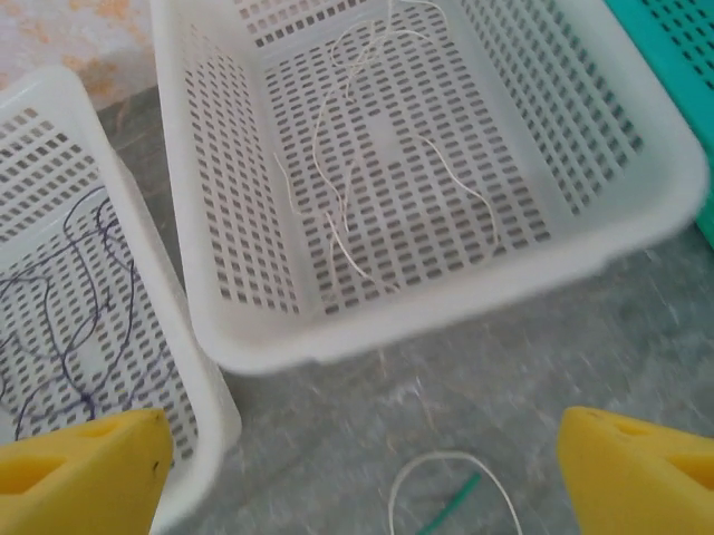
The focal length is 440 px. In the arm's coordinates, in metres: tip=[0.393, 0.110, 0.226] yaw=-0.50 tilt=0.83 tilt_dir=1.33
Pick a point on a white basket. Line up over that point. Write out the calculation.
White basket: at (537, 97)
Where the gripper would land: (448, 422)
Error right in the image ≈ 0.077 m
Error up in the image ≈ 0.211 m
Image right, in the arm's axes = (cos(yaw), sin(yaw)) = (cos(-0.50), sin(-0.50)) = (0.878, -0.479)
Image up, in the arm's axes = (-sin(yaw), cos(yaw)) = (0.479, 0.878)
Move = error right × image right + error up × image up = 0.077 × (0.878, -0.479) + 0.211 × (0.479, 0.878) = (0.169, 0.148) m
Goal = tip + move = (0.393, 0.110) + (0.169, 0.148) = (0.562, 0.258) m
Distance to move = √(0.169² + 0.148²) = 0.225 m
Lined up already (within 0.02 m)? 0.225 ≥ 0.02, so no
